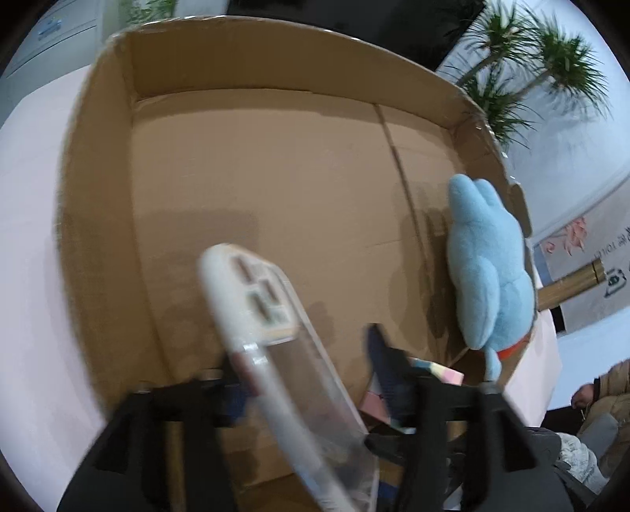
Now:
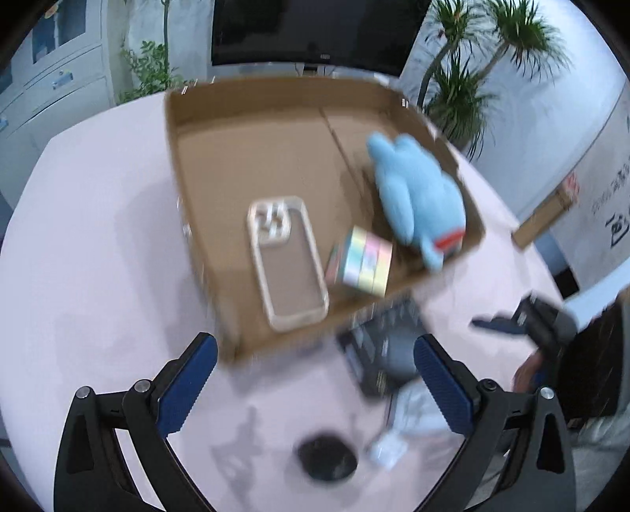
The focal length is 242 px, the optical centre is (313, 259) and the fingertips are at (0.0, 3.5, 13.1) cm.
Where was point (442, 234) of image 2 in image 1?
[515, 342]
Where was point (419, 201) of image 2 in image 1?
[505, 298]
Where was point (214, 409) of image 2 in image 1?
out of view
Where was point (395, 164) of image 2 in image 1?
[487, 232]
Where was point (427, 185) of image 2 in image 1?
[515, 272]
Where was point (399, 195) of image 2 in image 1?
[489, 287]
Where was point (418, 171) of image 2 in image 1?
[511, 250]
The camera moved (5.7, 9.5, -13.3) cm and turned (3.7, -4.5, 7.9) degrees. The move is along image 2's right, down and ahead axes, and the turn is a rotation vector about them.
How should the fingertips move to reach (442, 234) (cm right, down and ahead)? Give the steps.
In image 1: (515, 342)
Lens distortion: too large to triangulate
Estimated depth ≈ 28.4 cm
Right of the camera ≈ 17.0 cm
Down from the camera ≈ -3.3 cm
From the fingertips = (right, down, depth) - fingertips = (17.0, -3.3, 28.4) - (0.0, 3.5, 13.1) = (17.0, -6.8, 15.3) cm
Between the fingers? no
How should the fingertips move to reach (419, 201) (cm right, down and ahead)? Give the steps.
In image 1: (505, 298)
Lens distortion: too large to triangulate
Estimated depth ≈ 28.9 cm
Right of the camera ≈ 13.9 cm
Down from the camera ≈ -7.6 cm
From the fingertips = (right, down, depth) - fingertips = (13.9, -7.6, 28.9) - (0.0, 3.5, 13.1) = (13.9, -11.1, 15.8) cm
Between the fingers? no
